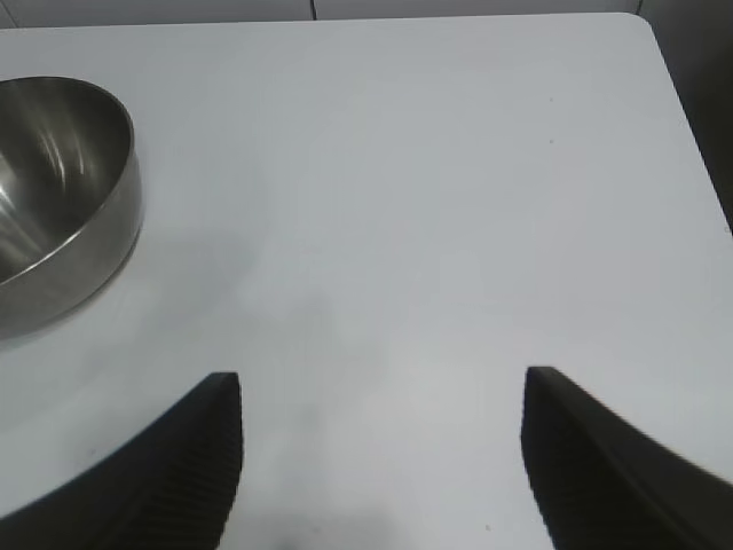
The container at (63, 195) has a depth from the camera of 46.1 cm.
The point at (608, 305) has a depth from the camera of 39.0 cm.
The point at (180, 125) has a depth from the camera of 52.6 cm.
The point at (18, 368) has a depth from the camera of 36.9 cm.
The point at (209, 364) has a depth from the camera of 36.8 cm.
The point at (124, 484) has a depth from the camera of 7.8 cm.
